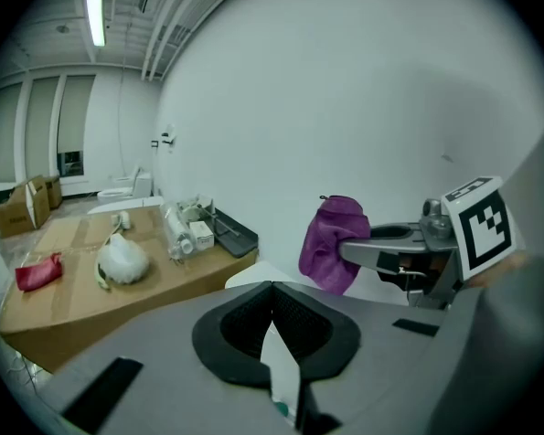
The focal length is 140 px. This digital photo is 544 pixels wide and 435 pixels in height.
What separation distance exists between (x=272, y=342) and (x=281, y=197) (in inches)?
13.64

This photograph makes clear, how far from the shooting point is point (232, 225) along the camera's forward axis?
1.813 ft

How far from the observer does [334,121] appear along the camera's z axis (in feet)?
0.869

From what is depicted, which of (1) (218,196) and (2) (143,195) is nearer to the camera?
(1) (218,196)

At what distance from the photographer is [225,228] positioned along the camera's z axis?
0.545m

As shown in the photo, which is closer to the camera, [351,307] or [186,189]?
[351,307]

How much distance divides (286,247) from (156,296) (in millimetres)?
365

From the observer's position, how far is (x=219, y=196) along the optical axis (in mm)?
604

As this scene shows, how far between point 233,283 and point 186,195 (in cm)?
90.2

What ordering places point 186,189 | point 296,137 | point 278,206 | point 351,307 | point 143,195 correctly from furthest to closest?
point 143,195, point 186,189, point 278,206, point 296,137, point 351,307

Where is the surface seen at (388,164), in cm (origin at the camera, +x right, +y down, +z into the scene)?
(23.2, -10.4, 21.8)

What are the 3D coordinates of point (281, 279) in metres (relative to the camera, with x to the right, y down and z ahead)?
(0.020, 0.132, 0.281)

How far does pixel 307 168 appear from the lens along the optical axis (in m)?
0.332

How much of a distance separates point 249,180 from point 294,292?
17.18 inches

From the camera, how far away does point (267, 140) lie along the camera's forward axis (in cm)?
39.5

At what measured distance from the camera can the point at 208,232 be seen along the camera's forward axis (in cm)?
44.5

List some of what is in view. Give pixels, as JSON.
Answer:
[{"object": "purple cloth", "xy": [333, 241]}]

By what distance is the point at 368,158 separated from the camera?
239 mm
